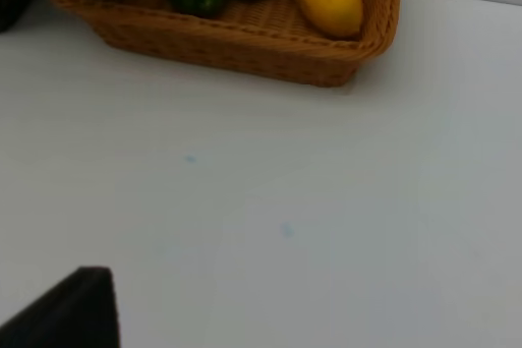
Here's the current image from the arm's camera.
How far ahead of the fingertips, along the gripper's axis, is the tan basket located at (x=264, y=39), in centimetres? 39.6
How far sideways must you move the gripper to be aligned with the tan basket, in centimetres? Count left as positive. 3.0
